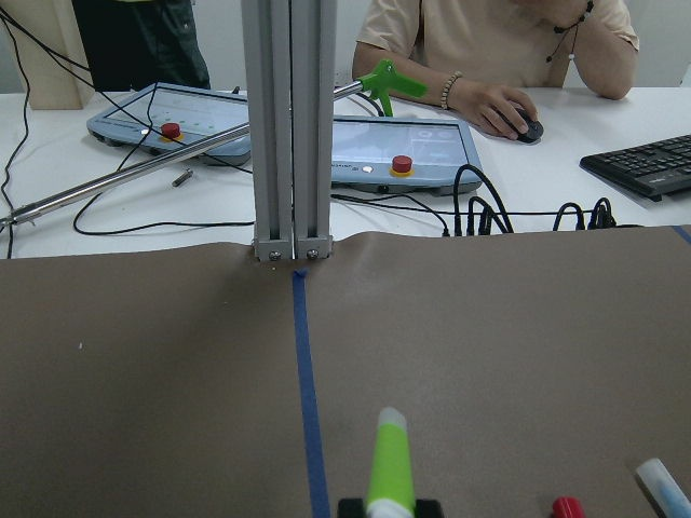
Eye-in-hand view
camera range gap the point at (x=434, y=253) over the aluminium post located at (x=285, y=130) (centimetres) = 10
camera range gap the point at (x=576, y=41) over the point at (x=515, y=288) (centimetres) = 62
depth separation the point at (x=601, y=154) to the point at (x=367, y=68) (centimetres) = 24
real distance the point at (x=367, y=68) to the aluminium post located at (x=285, y=130) (centimetres) = 79
direct distance the point at (x=617, y=427)–the point at (x=574, y=139) (centimetres) = 74
depth of the point at (x=617, y=427) (centimetres) = 33
camera depth of the point at (x=574, y=139) (centimetres) = 94
